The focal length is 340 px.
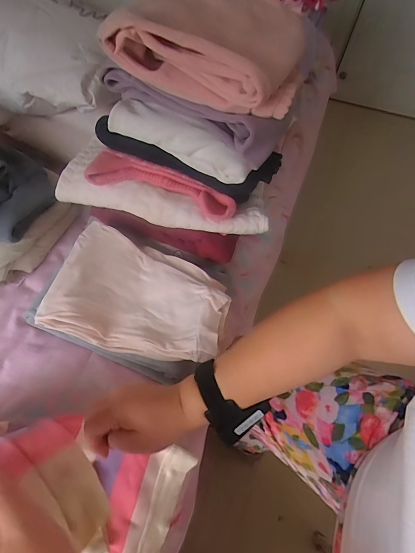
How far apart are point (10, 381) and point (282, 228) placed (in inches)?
23.45

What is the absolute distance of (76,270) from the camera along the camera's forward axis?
1.519ft

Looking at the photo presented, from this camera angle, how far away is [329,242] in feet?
6.02

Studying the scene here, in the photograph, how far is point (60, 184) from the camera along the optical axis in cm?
49.5

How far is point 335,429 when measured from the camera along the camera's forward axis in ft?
1.40

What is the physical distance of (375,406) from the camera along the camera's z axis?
0.42 meters

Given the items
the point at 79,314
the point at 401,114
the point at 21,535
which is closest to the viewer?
the point at 21,535

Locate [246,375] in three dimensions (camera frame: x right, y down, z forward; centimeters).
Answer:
(4.0, 10.0, 34.9)

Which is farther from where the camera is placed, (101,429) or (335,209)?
(335,209)

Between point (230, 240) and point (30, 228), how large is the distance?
0.32 meters

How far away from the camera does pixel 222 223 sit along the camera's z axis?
0.47 metres

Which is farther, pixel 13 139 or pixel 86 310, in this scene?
pixel 13 139

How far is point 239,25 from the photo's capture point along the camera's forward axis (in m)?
0.36

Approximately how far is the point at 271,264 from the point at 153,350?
375mm

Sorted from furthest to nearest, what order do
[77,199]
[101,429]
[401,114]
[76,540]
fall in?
[401,114], [77,199], [101,429], [76,540]

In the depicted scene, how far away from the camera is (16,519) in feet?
0.77

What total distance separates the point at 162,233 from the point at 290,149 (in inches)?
17.32

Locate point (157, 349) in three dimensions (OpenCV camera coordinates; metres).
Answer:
(-0.065, 0.093, 0.434)

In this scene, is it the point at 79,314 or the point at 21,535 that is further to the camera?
the point at 79,314

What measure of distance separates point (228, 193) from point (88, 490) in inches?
15.17

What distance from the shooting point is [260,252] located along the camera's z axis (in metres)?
0.68

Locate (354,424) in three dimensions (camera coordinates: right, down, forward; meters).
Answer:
(0.176, 0.176, 0.418)

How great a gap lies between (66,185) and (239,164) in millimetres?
261
